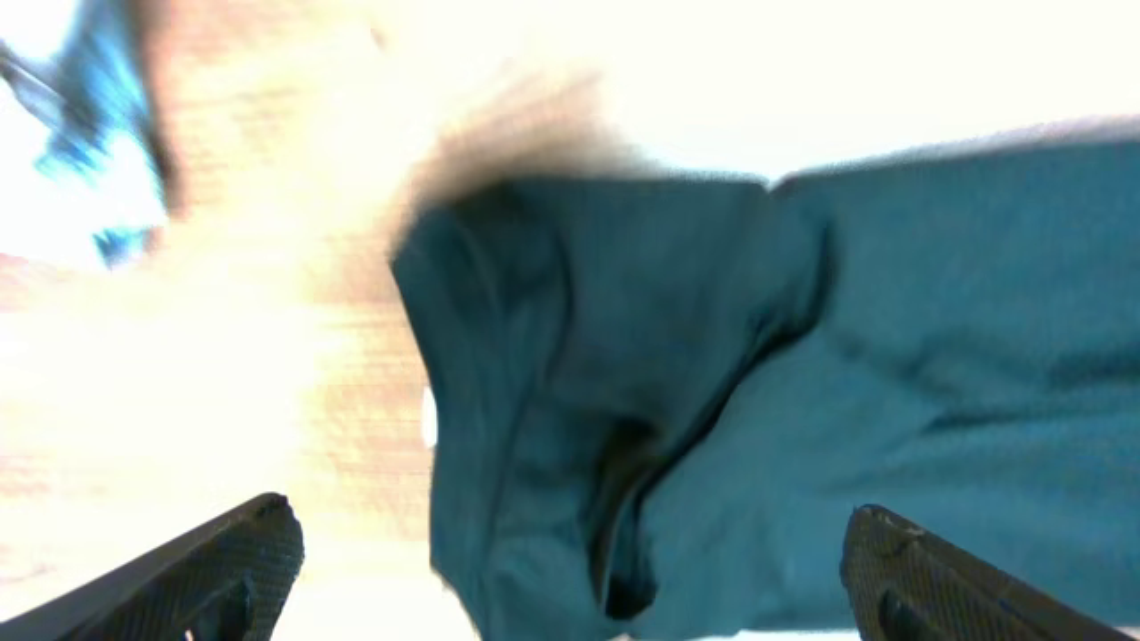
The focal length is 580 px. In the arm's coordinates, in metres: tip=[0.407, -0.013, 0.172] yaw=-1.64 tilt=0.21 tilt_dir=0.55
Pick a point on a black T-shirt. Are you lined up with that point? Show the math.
Black T-shirt: pixel (738, 358)
Where the gripper would land: (618, 288)
Gap right in the image ≈ 0.056 m
Gap up in the image ≈ -0.031 m
Image right, in the arm's axes = (cos(yaw), sin(yaw)) = (cos(-1.64), sin(-1.64)) = (-0.069, -0.998)
Image up, in the arm's axes = (-sin(yaw), cos(yaw)) = (0.998, -0.069)
Move = gap right * image right + gap up * image up = 0.056 * (-0.069, -0.998) + (-0.031) * (0.998, -0.069) = (-0.035, -0.054) m
New position = tip + move = (0.407, -0.013) + (-0.035, -0.054) = (0.372, -0.067) m
Distance to move = sqrt((-0.035)^2 + (-0.054)^2) = 0.064 m
Lined up (within 0.02 m)? 0.064 >= 0.02, so no
